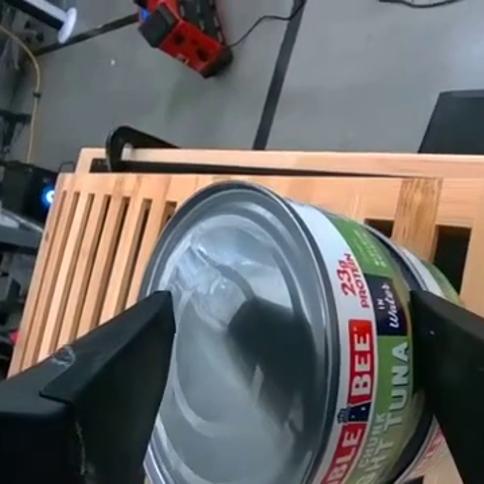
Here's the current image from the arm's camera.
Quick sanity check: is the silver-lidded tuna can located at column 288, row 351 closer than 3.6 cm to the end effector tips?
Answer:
yes
